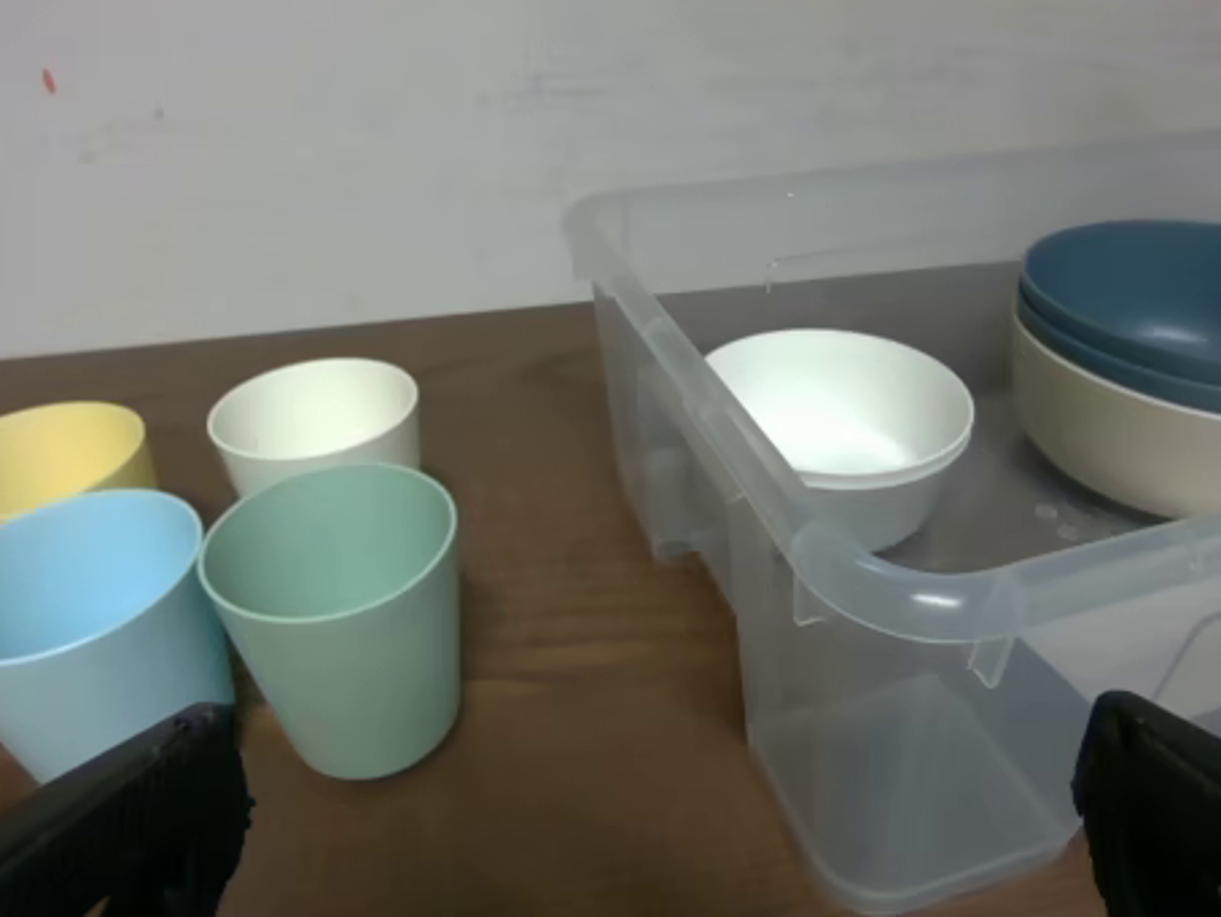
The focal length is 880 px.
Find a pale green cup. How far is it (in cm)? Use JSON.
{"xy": [329, 552], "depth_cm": 30.8}
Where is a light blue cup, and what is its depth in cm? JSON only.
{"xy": [36, 673], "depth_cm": 23.0}
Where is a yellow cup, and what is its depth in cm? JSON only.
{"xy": [55, 450], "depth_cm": 33.6}
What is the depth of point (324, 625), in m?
0.237
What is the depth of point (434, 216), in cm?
57.1
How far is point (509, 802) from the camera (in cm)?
28.1
